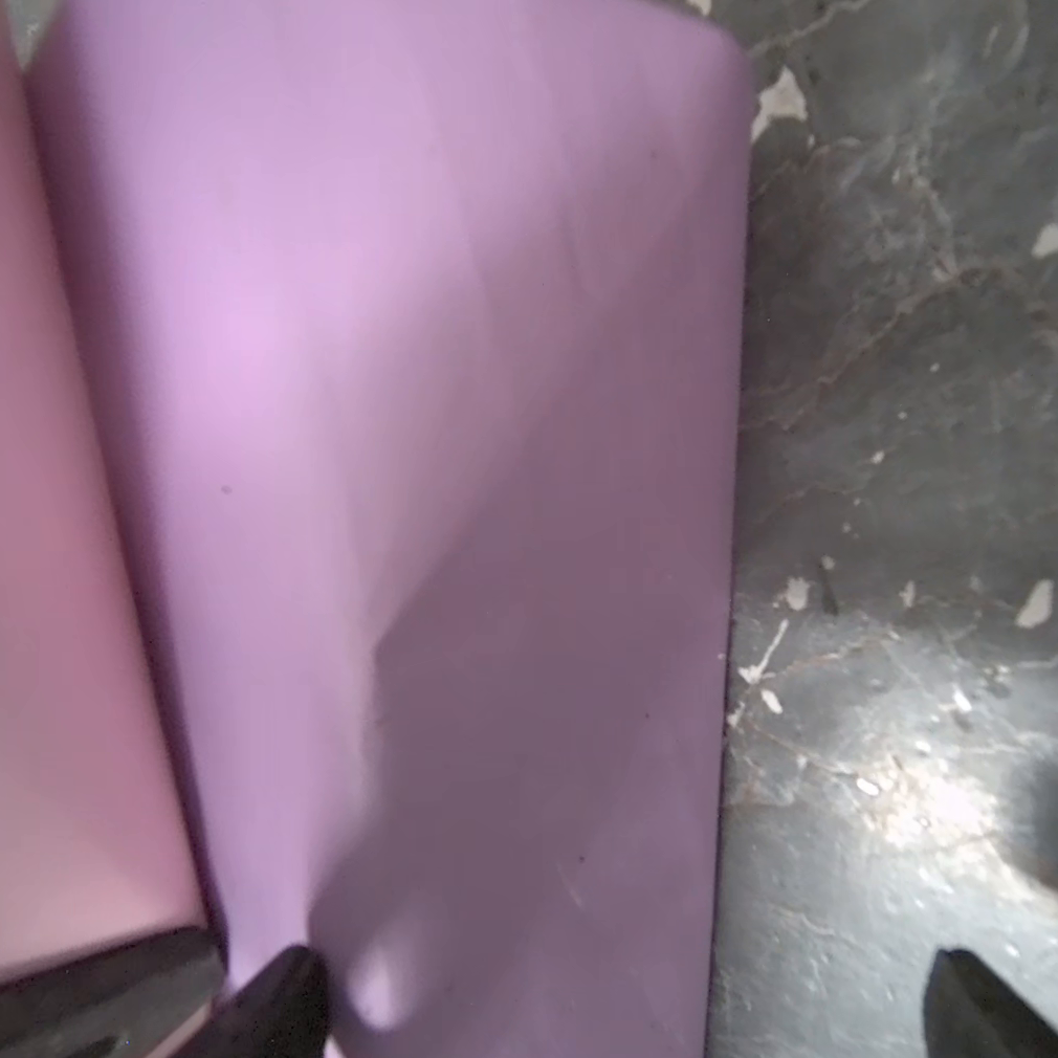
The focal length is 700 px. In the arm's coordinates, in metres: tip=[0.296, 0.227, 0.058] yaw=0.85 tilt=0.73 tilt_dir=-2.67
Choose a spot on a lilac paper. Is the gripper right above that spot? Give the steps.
Lilac paper: at (394, 163)
Spot straight below the gripper: (796, 817)
Offset right in the picture ≈ -0.014 m
Offset up in the picture ≈ 0.092 m
Picture right, in the arm's axes = (cos(yaw), sin(yaw)) = (cos(0.85), sin(0.85)) = (0.660, 0.751)
Picture up, in the arm's axes = (-sin(yaw), cos(yaw)) = (-0.751, 0.660)
Move = offset right · picture right + offset up · picture up = -0.014 · (0.660, 0.751) + 0.092 · (-0.751, 0.660) = (-0.078, 0.050) m
Goal = tip + move = (0.296, 0.227) + (-0.078, 0.050) = (0.218, 0.277) m
Distance to move = √((-0.078)² + 0.050²) = 0.093 m
Lined up (within 0.02 m)? 0.093 ≥ 0.02, so no
